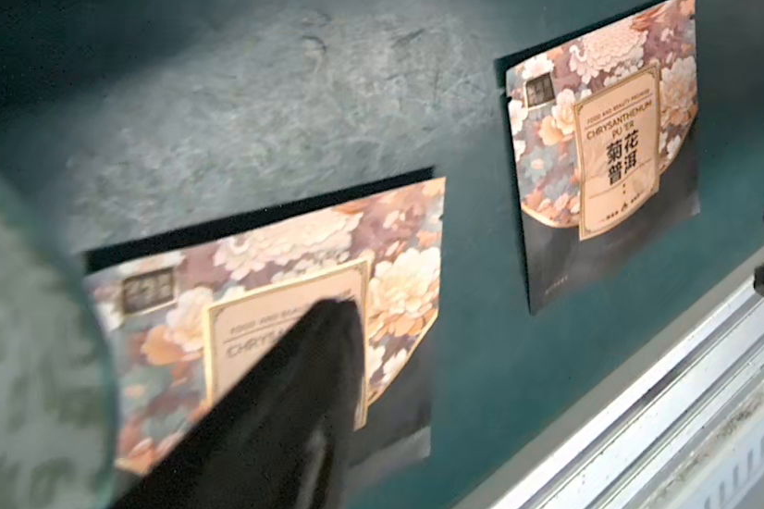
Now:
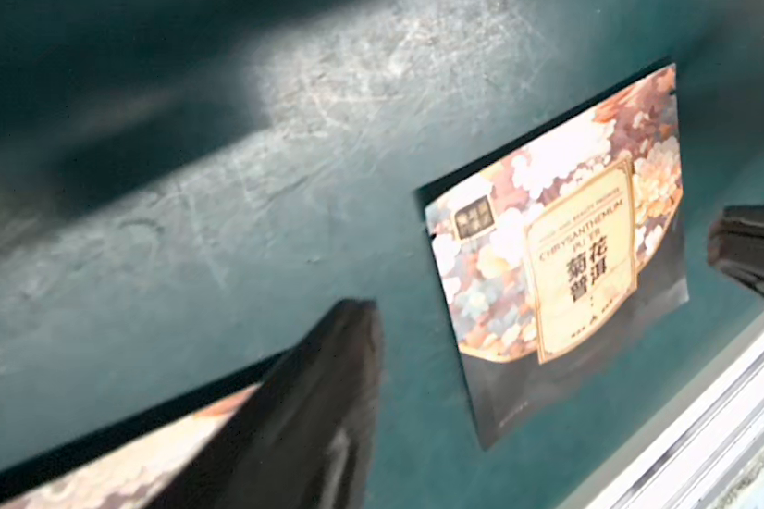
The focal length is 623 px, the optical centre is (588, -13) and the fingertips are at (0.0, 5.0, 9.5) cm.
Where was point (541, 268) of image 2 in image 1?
[587, 146]
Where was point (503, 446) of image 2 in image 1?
[546, 315]
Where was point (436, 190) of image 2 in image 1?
[512, 61]
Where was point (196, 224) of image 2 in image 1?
[348, 50]
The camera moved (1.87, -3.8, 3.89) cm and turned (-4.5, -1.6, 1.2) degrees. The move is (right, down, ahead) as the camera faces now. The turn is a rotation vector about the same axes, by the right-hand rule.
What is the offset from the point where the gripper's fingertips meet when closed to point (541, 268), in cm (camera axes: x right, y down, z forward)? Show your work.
Same point in image 1: (587, 146)
Lens distortion: small
With the camera's turn undone = (587, 146) rotated by (4.5, 1.6, -1.2) degrees = (607, 95)
Disparity in y = 95 - 268 = -173 px
Pixels from centre = 95 - (-13) = 108 px
Depth = (focal length × move down - pixels from centre × move ahead) / disparity = (623 × (-3.8) - 108 × 3.89) / (-173) = (-2367.4 - 420.12) / (-173) = -2787.52 / (-173) = 16.1 cm
Right of the camera ≈ -1.2 cm
Down from the camera ≈ 6.8 cm
From the fingertips = (right, down, depth) - fingertips = (-1.2, 6.8, 16.1) - (0.0, 5.0, 9.5) = (-1.2, 1.8, 6.6) cm
Would closing now pinch that exact spot? no
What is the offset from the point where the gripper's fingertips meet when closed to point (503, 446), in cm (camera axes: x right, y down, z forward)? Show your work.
Same point in image 1: (546, 315)
Lens distortion: small
With the camera's turn undone = (546, 315) rotated by (4.5, 1.6, -1.2) degrees = (571, 255)
Disparity in y = 255 - 446 = -191 px
Pixels from centre = 255 - (-13) = 268 px
Depth = (focal length × move down - pixels from centre × move ahead) / disparity = (623 × (-3.8) - 268 × 3.89) / (-191) = (-2367.4 - 1042.52) / (-191) = -3409.92 / (-191) = 17.9 cm
Right of the camera ≈ -2.4 cm
Down from the camera ≈ 12.4 cm
From the fingertips = (right, down, depth) - fingertips = (-2.4, 12.4, 17.9) - (0.0, 5.0, 9.5) = (-2.4, 7.4, 8.4) cm
Would closing now pinch that exact spot? no
